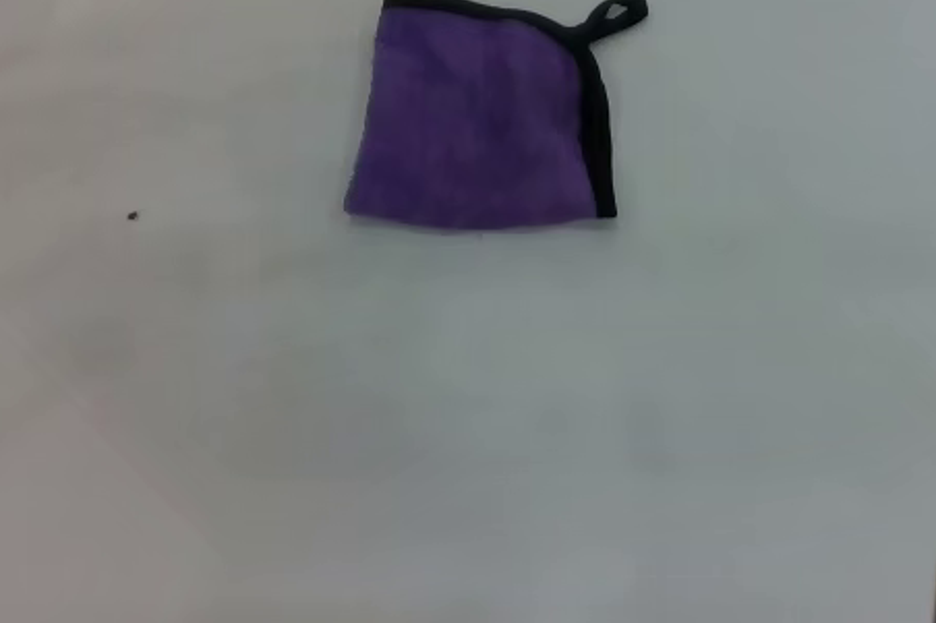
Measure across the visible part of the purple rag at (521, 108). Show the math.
True size ≈ 11.1 cm
Edges: (371, 85), (609, 122)
Size in the image = √((609 − 371)² + (122 − 85)²) = 241 px
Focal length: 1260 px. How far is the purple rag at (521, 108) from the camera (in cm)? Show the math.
Distance = focal length × true size / size in the image = 1260 × 11.1 / 241 = 58.0 cm
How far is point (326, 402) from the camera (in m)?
0.513
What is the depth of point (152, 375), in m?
0.519
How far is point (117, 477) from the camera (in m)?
0.496
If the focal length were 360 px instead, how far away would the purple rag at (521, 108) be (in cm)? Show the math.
Distance = focal length × true size / size in the image = 360 × 11.1 / 241 = 16.6 cm
